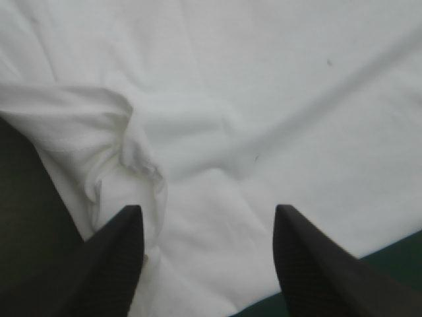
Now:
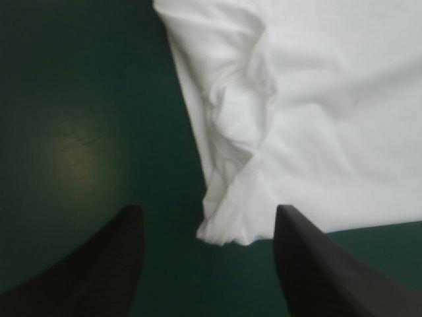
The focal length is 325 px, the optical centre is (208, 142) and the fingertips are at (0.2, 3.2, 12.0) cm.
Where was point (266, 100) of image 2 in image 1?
[153, 188]
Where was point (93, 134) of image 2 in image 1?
out of view
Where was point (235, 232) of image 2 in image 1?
out of view
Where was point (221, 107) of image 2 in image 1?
[100, 204]
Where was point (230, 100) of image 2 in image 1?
[110, 193]
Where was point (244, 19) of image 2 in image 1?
[107, 98]
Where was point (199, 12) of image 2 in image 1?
[49, 103]
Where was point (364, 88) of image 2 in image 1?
[262, 142]
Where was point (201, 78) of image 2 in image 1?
[71, 171]
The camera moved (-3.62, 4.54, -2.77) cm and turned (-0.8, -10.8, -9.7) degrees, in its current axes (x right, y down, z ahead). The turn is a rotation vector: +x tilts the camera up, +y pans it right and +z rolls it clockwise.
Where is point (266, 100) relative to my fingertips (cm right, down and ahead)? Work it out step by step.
Same point in image 1: (153, 188)
Lens distortion: small
With the camera's turn undone = (153, 188) rotated by (0.8, 10.8, 9.7) degrees = (208, 178)
Parallax in y = 178 − 100 = 78 px
Pixels from centre = 178 − 142 = 36 px
Depth = (focal length × move down − pixels from centre × move ahead) / parallax = (325 × 4.54 − 36 × (-2.77)) / 78 = (1475.5 − (-99.72)) / 78 = 1575.22 / 78 = 20.2 cm
Right of the camera = (x − centre x) × depth / focal length = (266 − 208) × 20.2 / 325 = 3.6 cm
Down from the camera = (y − centre y) × depth / focal length = (100 − 142) × 20.2 / 325 = -2.6 cm
Offset = (right, down, depth) − fingertips = (3.6, -2.6, 20.2) − (0.2, 3.2, 12.0) = (3.4, -5.8, 8.2) cm
Between the fingers? no
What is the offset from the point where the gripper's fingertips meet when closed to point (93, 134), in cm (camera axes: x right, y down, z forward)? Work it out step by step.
Same point in image 1: out of view, so can't triangulate
Depth ≈ 23.9 cm
Right of the camera = (x − centre x) × depth / focal length = (93 − 208) × 23.9 / 325 = -8.5 cm
Down from the camera = (y − centre y) × depth / focal length = (134 − 142) × 23.9 / 325 = -0.6 cm
Offset = (right, down, depth) − fingertips = (-8.5, -0.6, 23.9) − (0.2, 3.2, 12.0) = (-8.7, -3.8, 11.9) cm
Between the fingers? no
